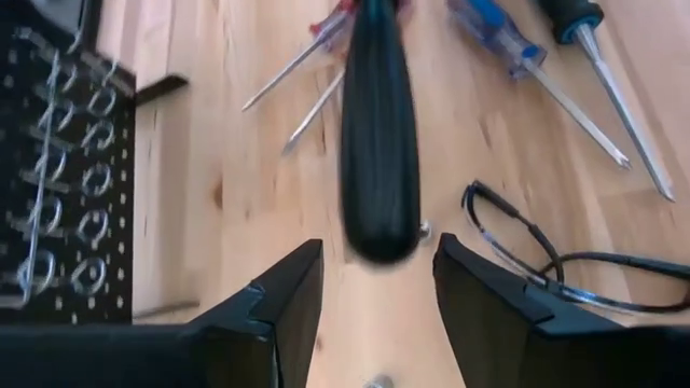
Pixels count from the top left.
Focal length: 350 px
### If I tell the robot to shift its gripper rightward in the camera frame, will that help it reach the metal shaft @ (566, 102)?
yes

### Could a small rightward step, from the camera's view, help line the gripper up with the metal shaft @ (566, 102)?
yes

